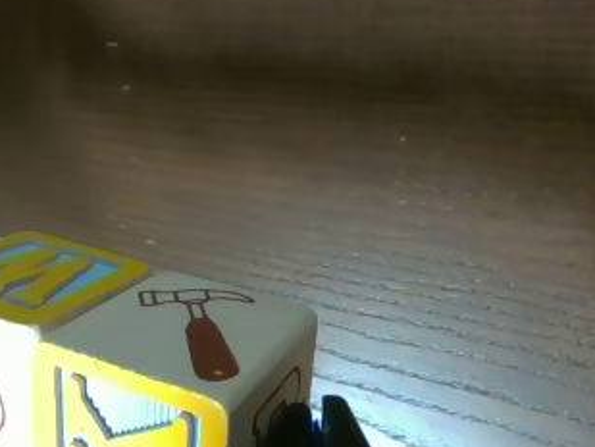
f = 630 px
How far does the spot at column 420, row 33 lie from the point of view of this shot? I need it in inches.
7.5
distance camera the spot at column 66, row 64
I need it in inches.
9.5
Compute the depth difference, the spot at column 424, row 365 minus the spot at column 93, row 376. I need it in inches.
4.2
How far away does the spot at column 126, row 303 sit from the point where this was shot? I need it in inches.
4.0
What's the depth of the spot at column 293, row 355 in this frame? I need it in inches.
3.8
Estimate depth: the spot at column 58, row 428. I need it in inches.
3.5
